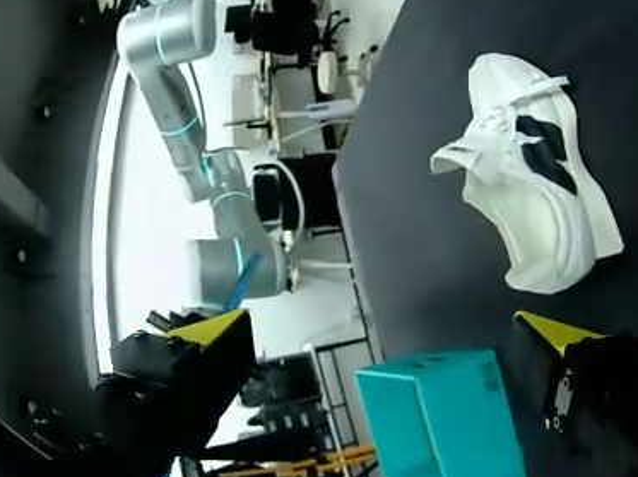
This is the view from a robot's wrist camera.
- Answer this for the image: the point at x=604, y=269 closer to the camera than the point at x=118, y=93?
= yes
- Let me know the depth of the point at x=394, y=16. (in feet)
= 7.1
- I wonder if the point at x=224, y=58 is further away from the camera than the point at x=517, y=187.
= yes
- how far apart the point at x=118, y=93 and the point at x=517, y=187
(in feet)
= 13.4
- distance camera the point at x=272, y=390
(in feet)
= 8.7
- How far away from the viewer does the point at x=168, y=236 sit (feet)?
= 10.9
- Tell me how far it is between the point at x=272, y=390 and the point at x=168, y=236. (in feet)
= 5.6
